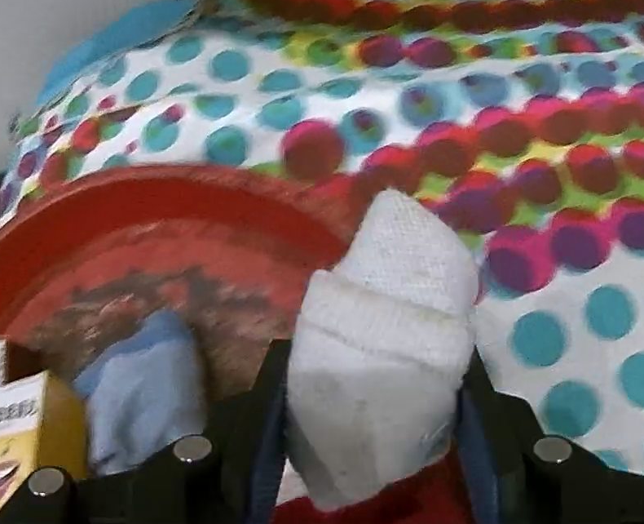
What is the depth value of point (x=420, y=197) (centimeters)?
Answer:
23.3cm
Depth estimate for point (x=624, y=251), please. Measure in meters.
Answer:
0.198m
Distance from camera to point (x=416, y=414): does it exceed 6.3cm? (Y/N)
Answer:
Y
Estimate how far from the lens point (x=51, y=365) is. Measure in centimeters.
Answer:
24.5cm
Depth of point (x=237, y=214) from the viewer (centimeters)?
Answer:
23.4cm
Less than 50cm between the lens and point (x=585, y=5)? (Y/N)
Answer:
Y
